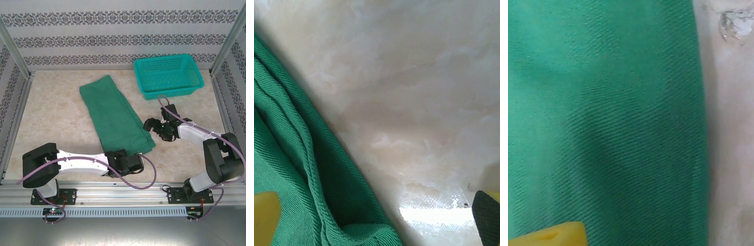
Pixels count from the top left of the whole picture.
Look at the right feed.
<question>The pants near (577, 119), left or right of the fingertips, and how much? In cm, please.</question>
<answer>3.9 to the left</answer>
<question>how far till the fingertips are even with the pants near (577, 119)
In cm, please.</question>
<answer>3.5</answer>
